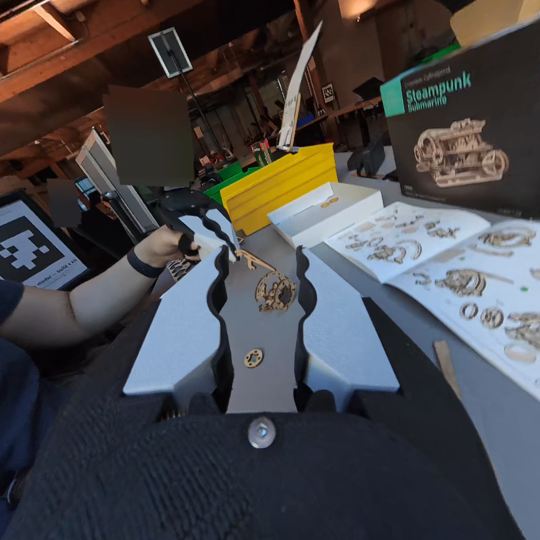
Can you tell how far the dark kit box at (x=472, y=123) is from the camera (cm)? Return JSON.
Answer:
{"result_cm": 25.6}
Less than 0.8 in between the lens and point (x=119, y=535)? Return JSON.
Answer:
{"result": false}
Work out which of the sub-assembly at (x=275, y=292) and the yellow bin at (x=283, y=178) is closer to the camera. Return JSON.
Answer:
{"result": "sub-assembly"}
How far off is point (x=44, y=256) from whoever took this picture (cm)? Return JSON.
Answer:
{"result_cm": 71.8}
